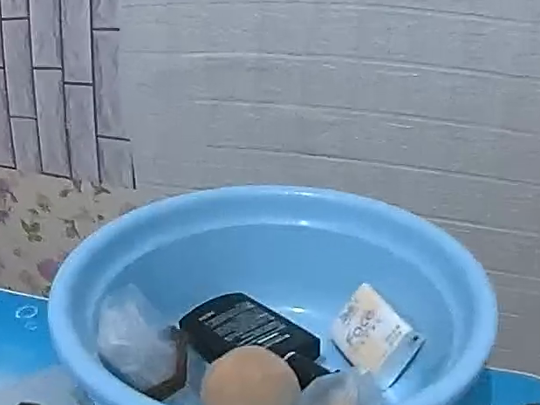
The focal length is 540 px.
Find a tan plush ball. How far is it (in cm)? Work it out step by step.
Pixel: (251, 384)
Endpoints: (204, 378), (299, 390)
Apparent size = sqrt((299 - 204)**2 + (390 - 378)**2) = 96 px
True size ~ 4.2 cm
Depth = focal length * true size / apparent size = 540 * 4.2 / 96 = 23.6 cm
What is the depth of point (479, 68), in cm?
66.2
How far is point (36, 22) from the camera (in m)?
0.812
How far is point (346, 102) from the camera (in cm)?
74.1
